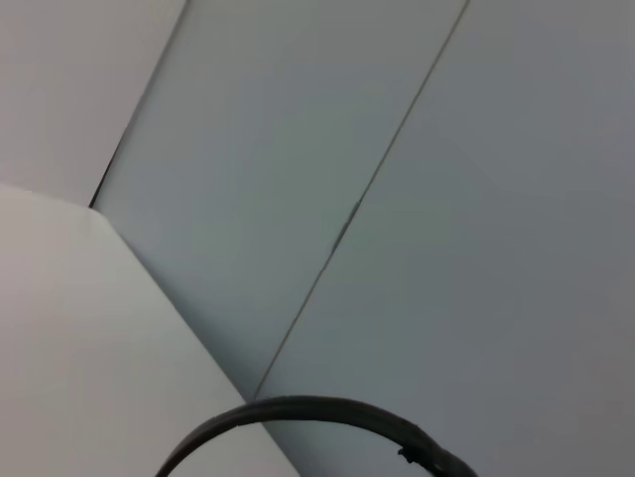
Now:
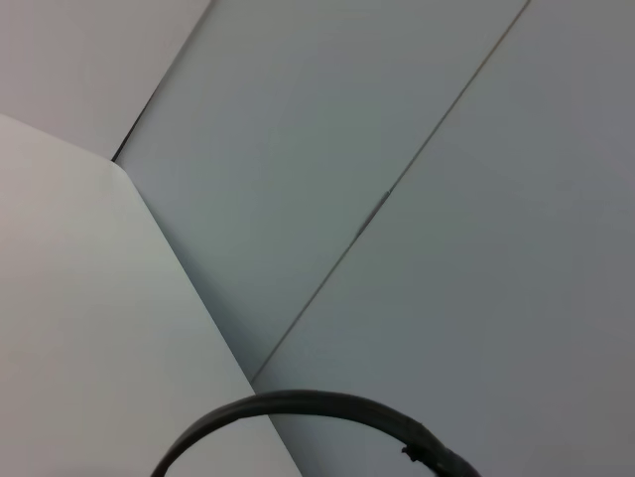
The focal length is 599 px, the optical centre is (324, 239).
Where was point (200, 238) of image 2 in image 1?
[184, 271]
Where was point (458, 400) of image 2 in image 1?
[447, 392]
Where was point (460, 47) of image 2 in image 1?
[408, 58]
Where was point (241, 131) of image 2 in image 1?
[212, 163]
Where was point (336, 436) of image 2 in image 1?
[337, 444]
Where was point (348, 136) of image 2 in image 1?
[314, 155]
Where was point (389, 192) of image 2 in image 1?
[358, 203]
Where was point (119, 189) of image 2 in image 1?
[100, 233]
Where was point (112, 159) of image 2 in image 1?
[89, 205]
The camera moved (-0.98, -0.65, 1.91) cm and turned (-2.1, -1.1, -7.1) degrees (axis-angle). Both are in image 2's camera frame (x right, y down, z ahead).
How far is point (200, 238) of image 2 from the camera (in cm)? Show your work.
In image 1: (184, 271)
Lens distortion: small
Without the rotation = (184, 271) rotated by (2.1, 1.1, 7.1) degrees = (195, 232)
Shift in y = 232 - 238 = -6 px, too small to triangulate
Estimated depth ~ 65.4 cm
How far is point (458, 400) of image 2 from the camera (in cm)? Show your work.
In image 1: (447, 392)
Lens distortion: small
Without the rotation = (447, 392) rotated by (2.1, 1.1, 7.1) degrees = (439, 384)
Shift in x = 439 - 458 = -19 px
Pixels from centre = 439 - 324 = 115 px
Depth = (focal length * move right - pixels from centre * move ahead) / shift = (599 * (-0.98) - 115 * 1.91) / (-19) = (-587.02 - 219.65) / (-19) = -806.67 / (-19) = 42.5 cm
